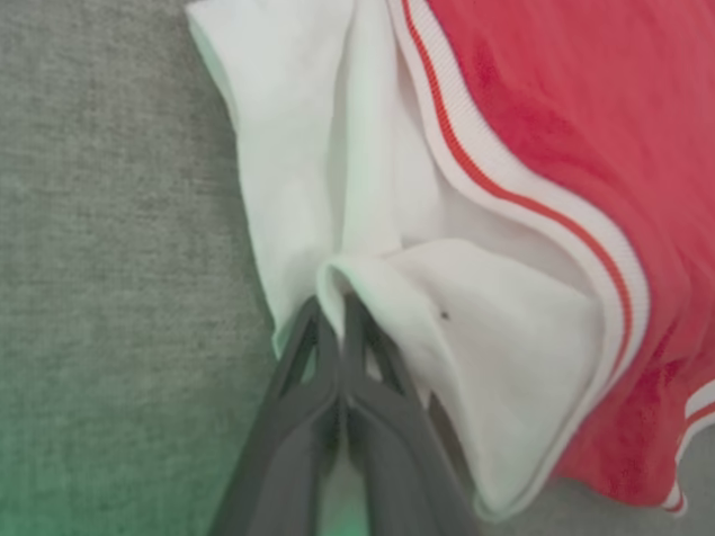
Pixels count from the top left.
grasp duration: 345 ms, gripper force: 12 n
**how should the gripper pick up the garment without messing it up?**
pinch a fold of the fabric gently and lift slowly so it doesn't snag or stretch.

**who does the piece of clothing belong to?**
i can't tell who owns it just from the photo.

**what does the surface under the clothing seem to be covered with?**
some kind of woven fabric

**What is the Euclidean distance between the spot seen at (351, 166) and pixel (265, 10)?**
About 31 millimetres

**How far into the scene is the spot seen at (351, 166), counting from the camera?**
About 100 millimetres

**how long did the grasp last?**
345 ms

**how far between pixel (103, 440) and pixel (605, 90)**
About 162 millimetres

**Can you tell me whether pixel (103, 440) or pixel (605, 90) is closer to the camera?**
Pixel (103, 440)

